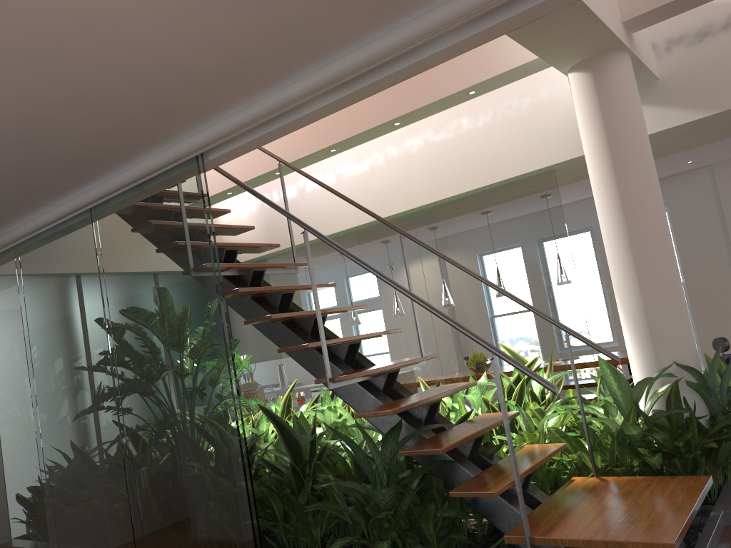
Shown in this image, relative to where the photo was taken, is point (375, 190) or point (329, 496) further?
point (375, 190)

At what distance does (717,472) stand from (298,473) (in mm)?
2004

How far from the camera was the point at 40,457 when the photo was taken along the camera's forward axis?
3846 millimetres

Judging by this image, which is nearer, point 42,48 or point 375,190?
point 42,48

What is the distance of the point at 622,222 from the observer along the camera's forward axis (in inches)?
128

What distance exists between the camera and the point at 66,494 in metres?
3.67

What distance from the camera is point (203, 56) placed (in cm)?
212

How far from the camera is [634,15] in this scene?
3.25 metres

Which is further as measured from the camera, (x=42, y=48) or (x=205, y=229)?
(x=205, y=229)

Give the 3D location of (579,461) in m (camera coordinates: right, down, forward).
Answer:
(1.05, 0.92, 3.12)

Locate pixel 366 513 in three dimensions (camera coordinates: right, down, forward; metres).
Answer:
(0.00, 1.00, 2.65)

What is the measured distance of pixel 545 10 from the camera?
6.75 ft

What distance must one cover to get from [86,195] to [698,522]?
3.24m

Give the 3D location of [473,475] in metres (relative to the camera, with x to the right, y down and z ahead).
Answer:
(0.46, 0.85, 2.67)

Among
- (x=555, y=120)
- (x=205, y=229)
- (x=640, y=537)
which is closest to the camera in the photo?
(x=640, y=537)

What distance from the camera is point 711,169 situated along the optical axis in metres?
7.92

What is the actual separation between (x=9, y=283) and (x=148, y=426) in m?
1.69

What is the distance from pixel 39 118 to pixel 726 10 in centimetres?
367

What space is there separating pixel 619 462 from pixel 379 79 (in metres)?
2.04

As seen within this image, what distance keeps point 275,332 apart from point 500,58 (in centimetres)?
204

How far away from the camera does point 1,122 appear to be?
2352mm

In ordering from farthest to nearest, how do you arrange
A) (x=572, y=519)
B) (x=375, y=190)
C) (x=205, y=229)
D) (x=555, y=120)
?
(x=375, y=190) → (x=555, y=120) → (x=205, y=229) → (x=572, y=519)

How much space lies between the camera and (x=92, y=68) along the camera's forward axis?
2076mm
